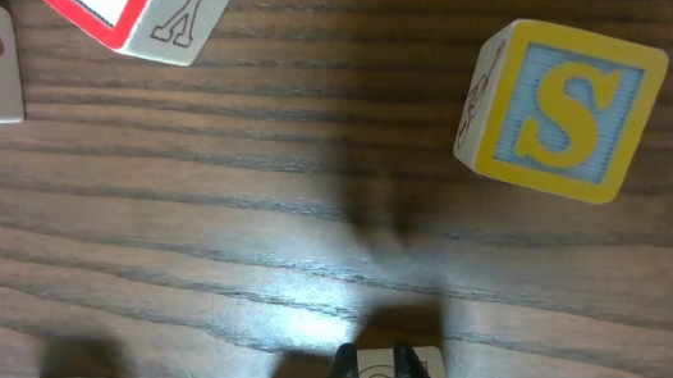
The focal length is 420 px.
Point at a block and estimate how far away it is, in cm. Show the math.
Pixel: (567, 81)
Opposite edges: (539, 190), (580, 29)
Size in pixels = sqrt((580 - 539)^2 + (190 - 29)^2) = 166 px
Actual size ≈ 3.0 cm
Distance from the camera = focal length * actual size / size in pixels = 420 * 3.0 / 166 = 7.6 cm
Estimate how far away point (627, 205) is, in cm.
11.2
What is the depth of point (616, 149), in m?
0.080
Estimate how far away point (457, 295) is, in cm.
12.3
